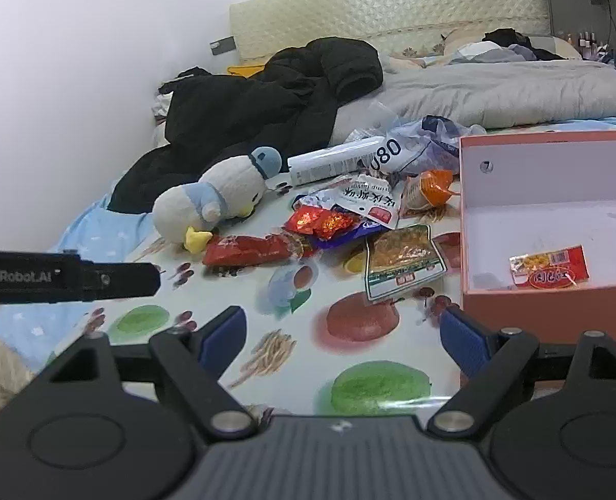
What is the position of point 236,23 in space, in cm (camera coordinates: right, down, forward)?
(-45.6, -132.7, 193.3)

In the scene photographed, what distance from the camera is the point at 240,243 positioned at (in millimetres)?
581

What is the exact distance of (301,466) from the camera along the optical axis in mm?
49

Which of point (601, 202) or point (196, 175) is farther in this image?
point (196, 175)

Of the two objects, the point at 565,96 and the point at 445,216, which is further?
the point at 565,96

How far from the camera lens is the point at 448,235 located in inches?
20.29

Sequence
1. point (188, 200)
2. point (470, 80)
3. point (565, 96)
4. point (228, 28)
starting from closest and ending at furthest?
1. point (188, 200)
2. point (565, 96)
3. point (470, 80)
4. point (228, 28)

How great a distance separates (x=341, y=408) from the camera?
33.2 cm

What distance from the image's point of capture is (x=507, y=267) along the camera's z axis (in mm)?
418

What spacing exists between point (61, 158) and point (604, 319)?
1.81 meters

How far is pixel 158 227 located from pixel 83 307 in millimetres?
204

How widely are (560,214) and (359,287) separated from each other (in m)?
0.32

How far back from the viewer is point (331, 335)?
16.42 inches

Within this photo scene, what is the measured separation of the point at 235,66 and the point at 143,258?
1.84 metres

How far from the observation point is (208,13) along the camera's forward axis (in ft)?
6.49

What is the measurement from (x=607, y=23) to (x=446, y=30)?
1029mm

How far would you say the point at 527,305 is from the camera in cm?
22.7

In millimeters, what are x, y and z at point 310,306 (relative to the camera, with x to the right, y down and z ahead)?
(2, 70, 471)

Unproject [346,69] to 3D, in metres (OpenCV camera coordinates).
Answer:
(0.090, -0.449, 0.866)

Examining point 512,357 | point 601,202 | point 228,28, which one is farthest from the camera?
point 228,28

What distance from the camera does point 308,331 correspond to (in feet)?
1.41

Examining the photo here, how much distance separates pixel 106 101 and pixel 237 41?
864 mm

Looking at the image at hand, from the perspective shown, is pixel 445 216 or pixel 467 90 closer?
pixel 445 216
